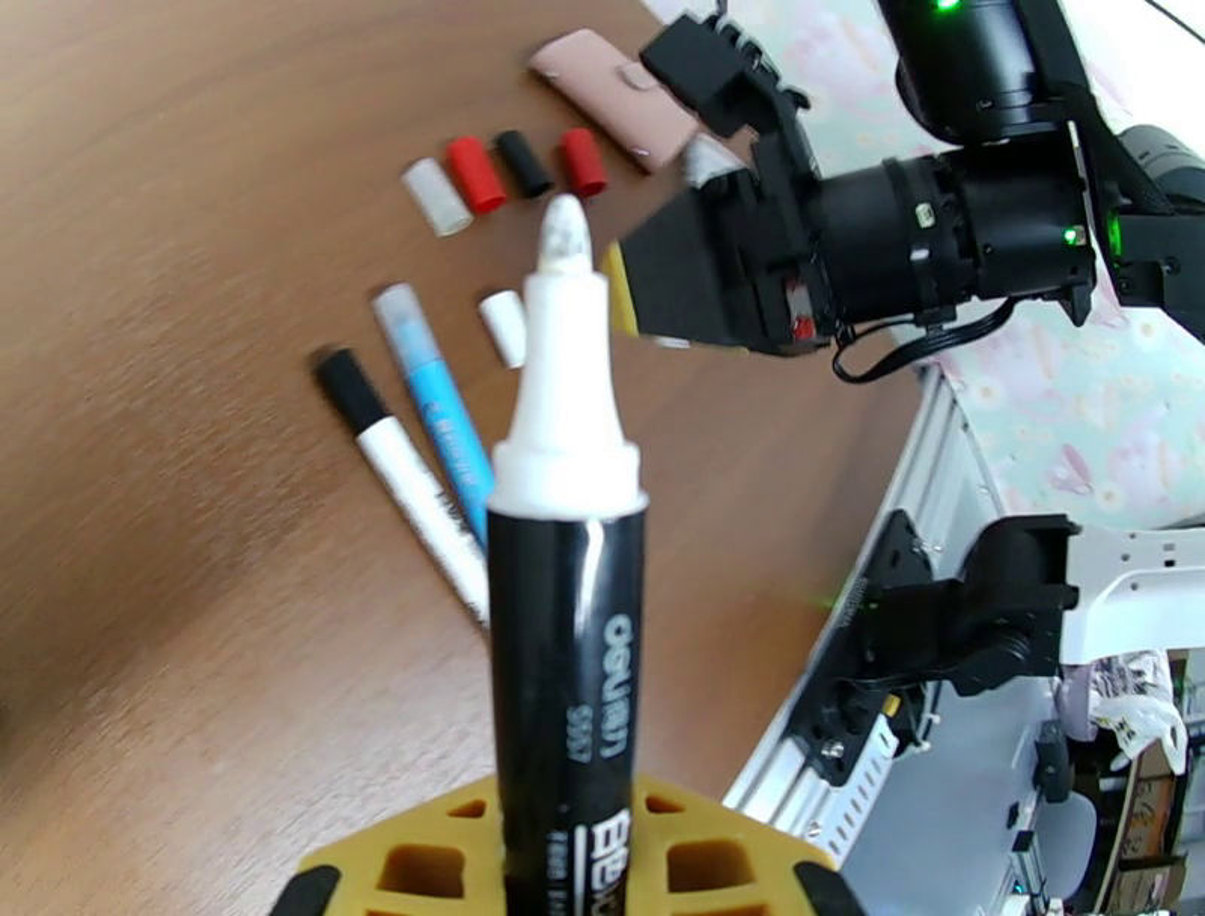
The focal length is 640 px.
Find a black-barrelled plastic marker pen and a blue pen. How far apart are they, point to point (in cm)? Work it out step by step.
Black-barrelled plastic marker pen: pixel (567, 503), depth ≈ 5.5 cm
Blue pen: pixel (399, 312), depth ≈ 23.9 cm
Offset in the image plane ≈ 9.5 cm
Depth offset = 23.9 - 5.5 = 18.4 cm
Straight-line distance = sqrt(offset in the image plane^2 + depth offset^2) = sqrt(9.5^2 + 18.4^2) = 20.7 cm
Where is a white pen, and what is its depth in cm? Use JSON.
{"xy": [383, 440], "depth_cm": 22.1}
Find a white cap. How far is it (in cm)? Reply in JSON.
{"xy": [428, 183], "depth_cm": 25.9}
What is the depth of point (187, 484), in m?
0.191
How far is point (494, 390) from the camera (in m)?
0.265
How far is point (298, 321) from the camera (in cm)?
22.5
